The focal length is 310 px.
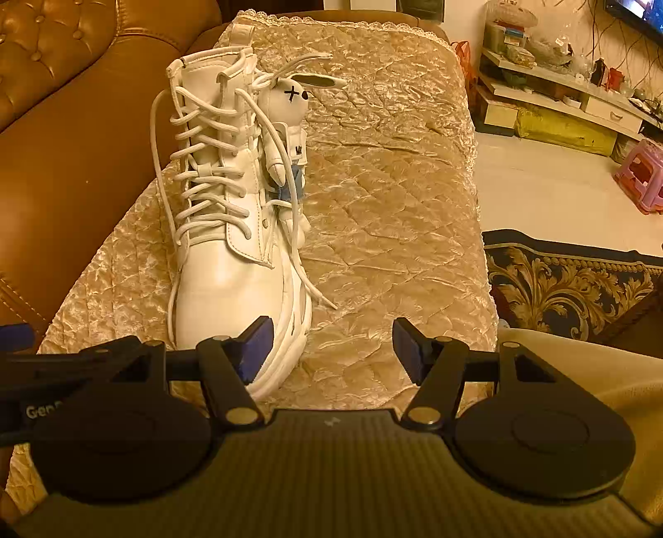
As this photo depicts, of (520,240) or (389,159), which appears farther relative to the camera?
(520,240)

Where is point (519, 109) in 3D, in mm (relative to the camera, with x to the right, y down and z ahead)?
(816, -689, 1061)

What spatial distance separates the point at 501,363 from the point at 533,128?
1.506 meters

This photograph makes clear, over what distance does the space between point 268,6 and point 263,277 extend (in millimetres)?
1799

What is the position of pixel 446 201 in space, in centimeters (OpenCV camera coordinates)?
(14.8, -8.4, 38.8)

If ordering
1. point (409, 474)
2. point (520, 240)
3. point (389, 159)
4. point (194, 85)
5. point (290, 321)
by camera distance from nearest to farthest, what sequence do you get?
point (409, 474), point (194, 85), point (290, 321), point (389, 159), point (520, 240)

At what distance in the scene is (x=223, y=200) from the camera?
0.227 meters

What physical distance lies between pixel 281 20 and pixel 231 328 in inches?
24.46

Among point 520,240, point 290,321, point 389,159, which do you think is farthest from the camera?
point 520,240

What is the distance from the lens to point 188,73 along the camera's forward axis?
0.171 metres

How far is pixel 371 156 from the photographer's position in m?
0.451

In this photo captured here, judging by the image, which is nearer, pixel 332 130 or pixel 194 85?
pixel 194 85

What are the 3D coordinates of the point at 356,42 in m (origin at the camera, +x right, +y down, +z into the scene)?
(0.040, -0.418, 0.467)

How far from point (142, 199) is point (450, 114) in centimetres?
55.5

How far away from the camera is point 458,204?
15.45 inches

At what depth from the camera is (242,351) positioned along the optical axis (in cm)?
9.8

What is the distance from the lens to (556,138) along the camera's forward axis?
112.4 cm

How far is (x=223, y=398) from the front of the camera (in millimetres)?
64

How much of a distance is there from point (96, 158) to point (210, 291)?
0.373m

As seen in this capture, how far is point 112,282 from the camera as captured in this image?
32.5 cm

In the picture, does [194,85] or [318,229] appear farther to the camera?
[318,229]

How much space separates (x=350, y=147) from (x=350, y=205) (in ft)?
0.480

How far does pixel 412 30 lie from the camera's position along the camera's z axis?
18.36 inches
